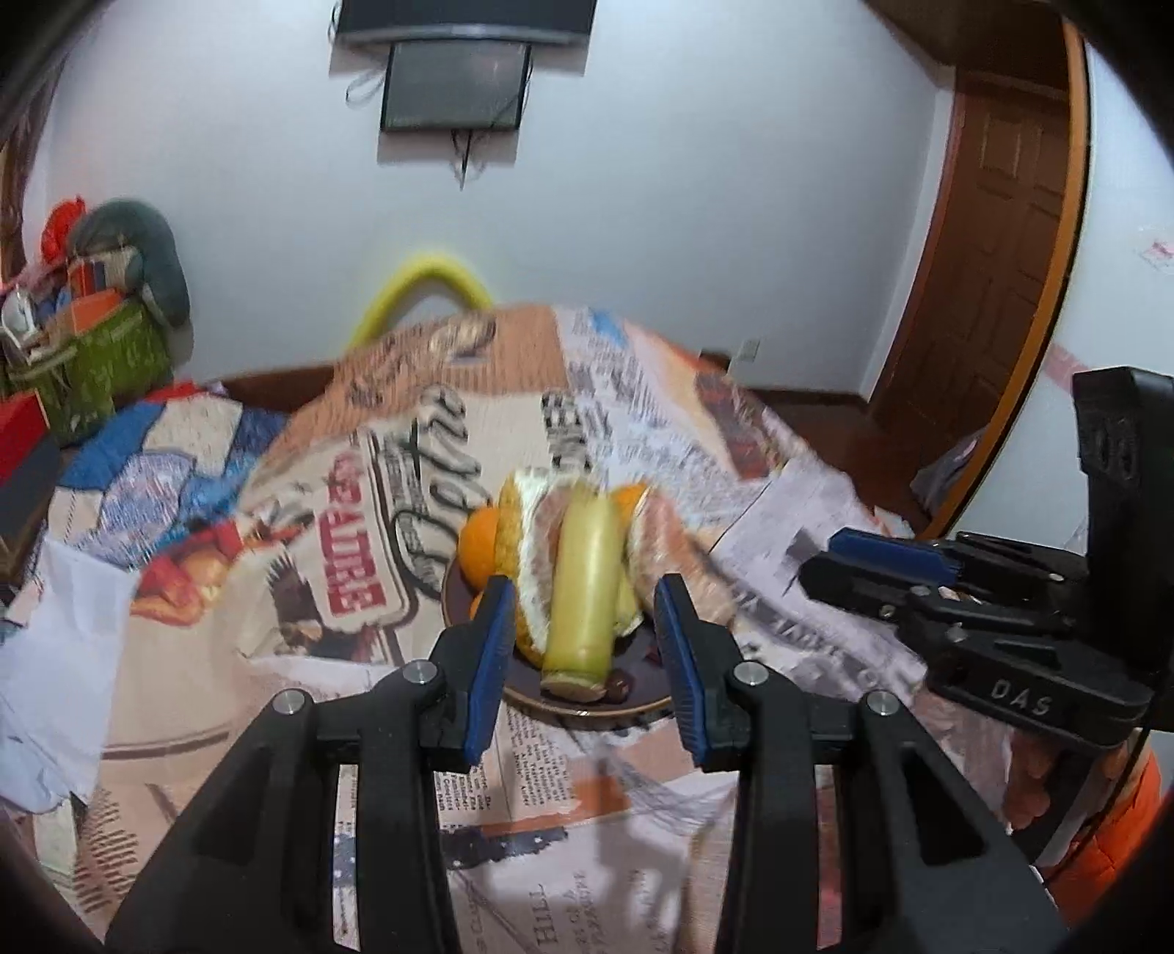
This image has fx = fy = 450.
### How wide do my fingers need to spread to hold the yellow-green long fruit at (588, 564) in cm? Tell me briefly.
3.4 cm wide.

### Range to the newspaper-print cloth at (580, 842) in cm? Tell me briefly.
Looks like 16.8 cm.

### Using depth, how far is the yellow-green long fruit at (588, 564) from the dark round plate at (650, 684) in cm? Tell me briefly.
About 8.2 cm.

